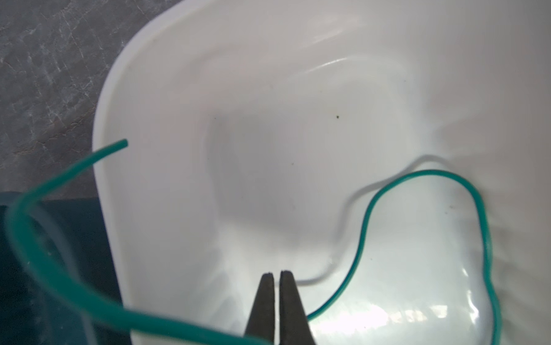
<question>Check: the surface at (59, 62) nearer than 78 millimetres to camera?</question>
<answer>no</answer>
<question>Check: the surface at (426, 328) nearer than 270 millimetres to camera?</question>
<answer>yes</answer>
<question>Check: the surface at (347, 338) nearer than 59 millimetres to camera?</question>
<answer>no</answer>
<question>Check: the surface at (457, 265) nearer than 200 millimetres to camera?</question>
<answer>yes</answer>
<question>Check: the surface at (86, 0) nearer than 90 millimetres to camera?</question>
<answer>no</answer>
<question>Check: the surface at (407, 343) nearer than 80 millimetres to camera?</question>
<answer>no</answer>
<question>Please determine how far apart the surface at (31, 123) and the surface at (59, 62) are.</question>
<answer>59 millimetres or so.</answer>
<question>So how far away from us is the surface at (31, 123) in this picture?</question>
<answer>183 millimetres, roughly.</answer>
